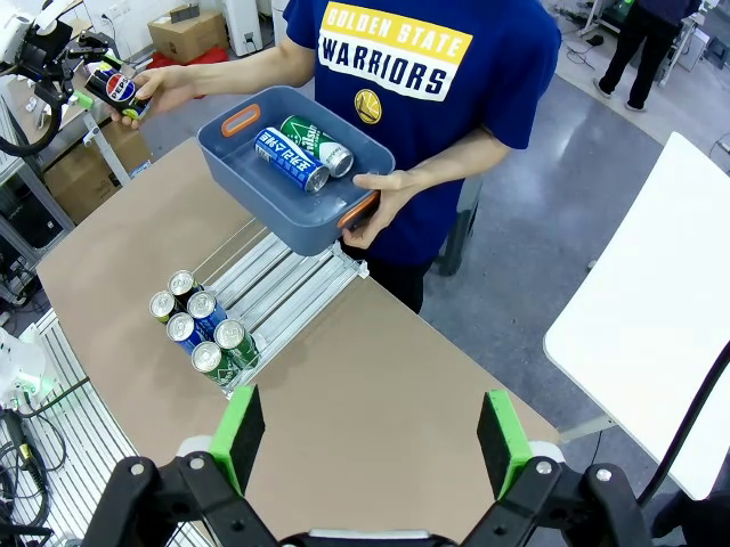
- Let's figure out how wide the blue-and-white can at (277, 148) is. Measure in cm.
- 4.9 cm
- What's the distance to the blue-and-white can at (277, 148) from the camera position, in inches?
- 24.6 in
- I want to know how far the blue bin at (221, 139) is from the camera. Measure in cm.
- 64.1 cm
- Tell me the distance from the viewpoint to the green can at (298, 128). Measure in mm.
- 645 mm
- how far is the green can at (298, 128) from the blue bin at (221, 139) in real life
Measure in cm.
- 13.3 cm
